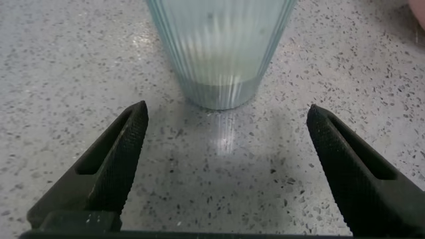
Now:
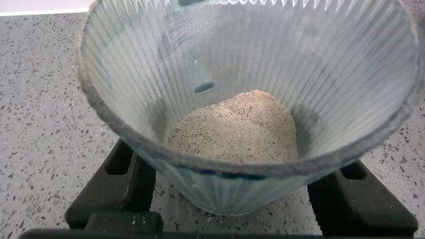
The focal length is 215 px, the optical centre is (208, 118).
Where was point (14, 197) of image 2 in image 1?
[55, 113]
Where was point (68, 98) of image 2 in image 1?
[81, 40]
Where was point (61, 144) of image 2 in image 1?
[84, 74]
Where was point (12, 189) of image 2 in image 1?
[51, 108]
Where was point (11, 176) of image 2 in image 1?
[48, 99]
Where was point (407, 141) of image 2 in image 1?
[355, 55]
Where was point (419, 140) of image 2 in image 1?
[364, 54]
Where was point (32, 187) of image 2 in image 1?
[67, 105]
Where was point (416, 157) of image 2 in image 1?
[361, 65]
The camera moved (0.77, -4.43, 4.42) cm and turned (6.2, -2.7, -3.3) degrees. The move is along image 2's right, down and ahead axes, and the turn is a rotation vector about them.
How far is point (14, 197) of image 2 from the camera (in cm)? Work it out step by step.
In image 1: (55, 113)
Lens distortion: small
Without the rotation = (55, 113) rotated by (-6.2, 2.7, 3.3) degrees = (69, 128)
Parallax in y = 128 − 197 = -69 px
Pixels from centre = 128 − 118 = 10 px
Depth = (focal length × move down − pixels from centre × move ahead) ÷ parallax = (215 × (-4.43) − 10 × 4.42) ÷ (-69) = (-952.45 − 44.2) ÷ (-69) = -996.65 ÷ (-69) = 14.4 cm
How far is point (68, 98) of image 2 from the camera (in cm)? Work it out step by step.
In image 1: (81, 40)
Lens distortion: small
Without the rotation = (81, 40) rotated by (-6.2, 2.7, 3.3) degrees = (102, 61)
Parallax in y = 61 − 98 = -37 px
Pixels from centre = 61 − 118 = -57 px
Depth = (focal length × move down − pixels from centre × move ahead) ÷ parallax = (215 × (-4.43) − (-57) × 4.42) ÷ (-37) = (-952.45 − (-251.94)) ÷ (-37) = -700.51 ÷ (-37) = 18.9 cm
